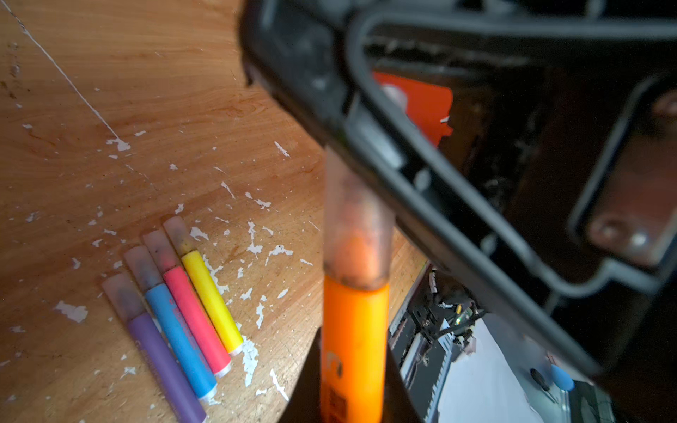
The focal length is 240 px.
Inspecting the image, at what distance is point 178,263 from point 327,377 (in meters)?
0.22

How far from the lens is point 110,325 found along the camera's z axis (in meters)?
0.19

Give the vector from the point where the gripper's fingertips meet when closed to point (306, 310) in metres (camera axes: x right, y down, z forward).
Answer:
(-0.045, 0.069, 0.191)

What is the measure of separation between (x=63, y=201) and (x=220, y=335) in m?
0.17

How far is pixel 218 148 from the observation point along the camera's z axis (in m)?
0.29

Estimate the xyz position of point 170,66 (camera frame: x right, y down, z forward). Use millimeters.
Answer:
(-213, -156, 291)

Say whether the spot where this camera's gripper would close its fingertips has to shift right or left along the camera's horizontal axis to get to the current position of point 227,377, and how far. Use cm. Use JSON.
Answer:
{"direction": "left", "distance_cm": 10.7}

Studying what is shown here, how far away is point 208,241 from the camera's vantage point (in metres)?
0.25

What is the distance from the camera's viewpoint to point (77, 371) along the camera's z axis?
0.17 metres

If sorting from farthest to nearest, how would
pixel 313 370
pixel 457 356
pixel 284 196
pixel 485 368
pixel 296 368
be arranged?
pixel 485 368 > pixel 457 356 > pixel 284 196 > pixel 296 368 > pixel 313 370

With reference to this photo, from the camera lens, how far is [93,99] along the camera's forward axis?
0.757ft

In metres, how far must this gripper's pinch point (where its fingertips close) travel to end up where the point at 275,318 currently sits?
0.19

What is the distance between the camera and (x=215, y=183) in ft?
0.90

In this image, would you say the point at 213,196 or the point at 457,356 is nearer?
the point at 213,196

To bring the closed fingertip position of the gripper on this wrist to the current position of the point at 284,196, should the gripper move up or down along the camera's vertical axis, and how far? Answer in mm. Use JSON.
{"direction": "up", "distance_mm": 60}

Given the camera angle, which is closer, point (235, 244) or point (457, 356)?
point (235, 244)

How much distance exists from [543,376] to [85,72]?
3.181 ft

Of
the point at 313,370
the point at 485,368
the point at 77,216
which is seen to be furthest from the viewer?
the point at 485,368

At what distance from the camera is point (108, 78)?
24.5 cm

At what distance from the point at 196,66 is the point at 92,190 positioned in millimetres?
192

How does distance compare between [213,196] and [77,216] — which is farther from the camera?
[213,196]

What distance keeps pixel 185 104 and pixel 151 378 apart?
0.863ft

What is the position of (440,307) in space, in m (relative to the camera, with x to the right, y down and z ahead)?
(0.175, 0.179, 0.435)

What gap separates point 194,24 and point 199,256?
0.31 meters

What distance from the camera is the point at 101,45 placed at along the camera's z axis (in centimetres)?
25.3

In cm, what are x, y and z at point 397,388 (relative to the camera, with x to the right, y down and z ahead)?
(1.6, 5.3, 7.2)

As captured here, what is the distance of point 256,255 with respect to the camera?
0.27m
